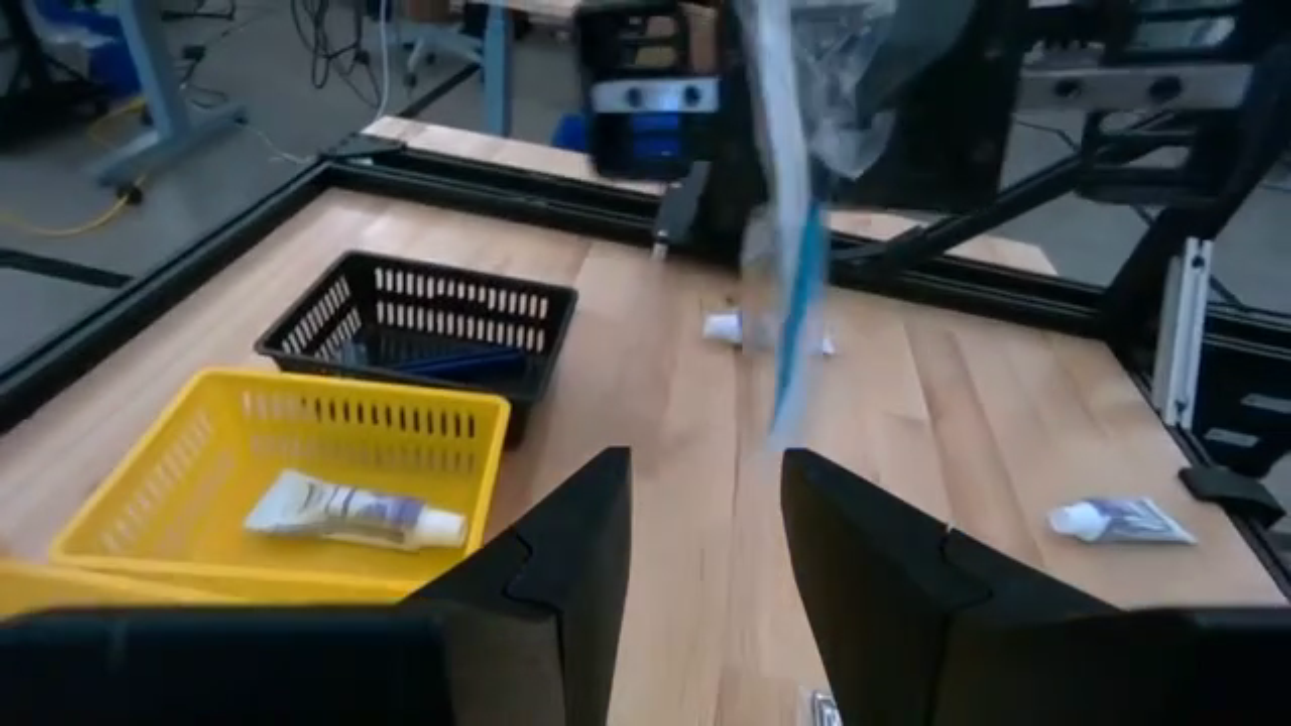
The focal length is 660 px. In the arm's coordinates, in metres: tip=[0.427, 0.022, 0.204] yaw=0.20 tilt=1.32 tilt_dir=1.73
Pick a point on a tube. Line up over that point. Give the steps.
Tube: at (356, 513)
Going straight down, the gripper lands: below the picture
Offset right in the picture ≈ -0.126 m
Offset up in the picture ≈ 0.134 m
Picture right, in the arm's axes = (cos(yaw), sin(yaw)) = (cos(0.20), sin(0.20)) = (0.980, 0.199)
Picture up, in the arm's axes = (-sin(yaw), cos(yaw)) = (-0.199, 0.980)
Move = offset right × picture right + offset up × picture up = -0.126 × (0.980, 0.199) + 0.134 × (-0.199, 0.980) = (-0.150, 0.106) m
Goal = tip + move = (0.427, 0.022) + (-0.150, 0.106) = (0.277, 0.128) m
Distance to move = √((-0.150)² + 0.106²) = 0.184 m
Already lined up (within 0.02 m)? 0.184 ≥ 0.02, so no
